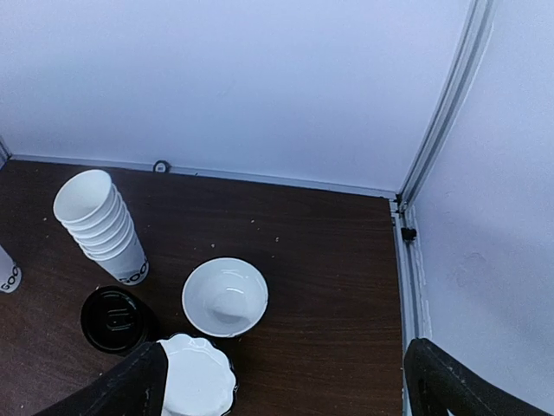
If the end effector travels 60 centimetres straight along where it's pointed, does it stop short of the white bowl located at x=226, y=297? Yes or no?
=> no
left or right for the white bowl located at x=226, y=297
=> That's left.
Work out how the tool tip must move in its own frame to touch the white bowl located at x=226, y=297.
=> Shift 8.5 centimetres left, 20.8 centimetres down and 26.9 centimetres forward.
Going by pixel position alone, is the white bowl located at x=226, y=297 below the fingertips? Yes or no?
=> No.
